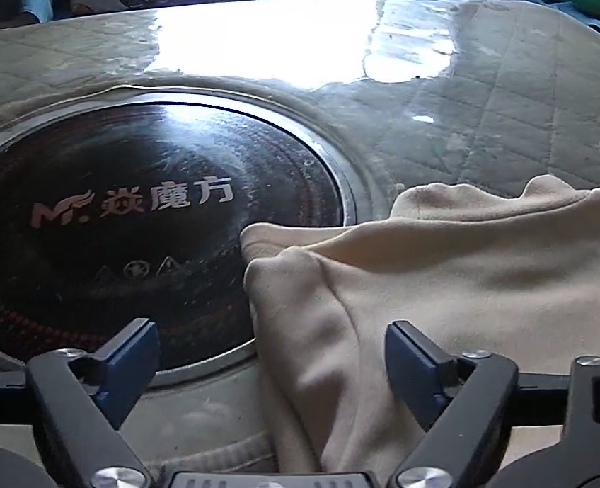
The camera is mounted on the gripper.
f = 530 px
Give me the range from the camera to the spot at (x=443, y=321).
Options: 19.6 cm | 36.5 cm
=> 19.6 cm
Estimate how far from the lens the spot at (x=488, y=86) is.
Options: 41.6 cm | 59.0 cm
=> 41.6 cm
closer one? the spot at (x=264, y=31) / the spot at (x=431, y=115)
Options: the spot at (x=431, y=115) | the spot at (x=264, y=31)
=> the spot at (x=431, y=115)
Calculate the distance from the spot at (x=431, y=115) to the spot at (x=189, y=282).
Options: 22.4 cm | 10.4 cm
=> 22.4 cm
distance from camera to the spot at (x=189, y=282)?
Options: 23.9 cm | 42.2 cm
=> 23.9 cm
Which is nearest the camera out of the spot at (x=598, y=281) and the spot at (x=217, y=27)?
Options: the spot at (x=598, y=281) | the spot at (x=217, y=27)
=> the spot at (x=598, y=281)
